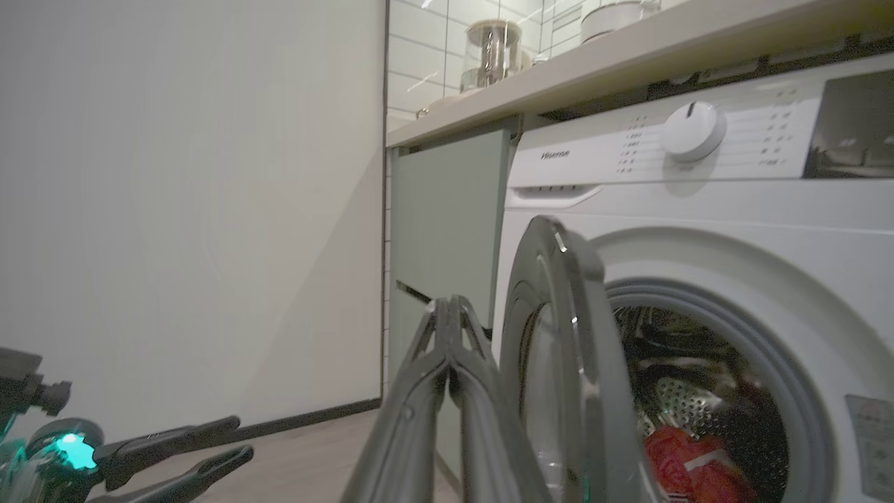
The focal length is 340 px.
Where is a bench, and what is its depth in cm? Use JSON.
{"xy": [628, 59], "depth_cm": 38.9}
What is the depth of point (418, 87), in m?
1.093
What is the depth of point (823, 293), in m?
0.266
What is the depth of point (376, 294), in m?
1.196
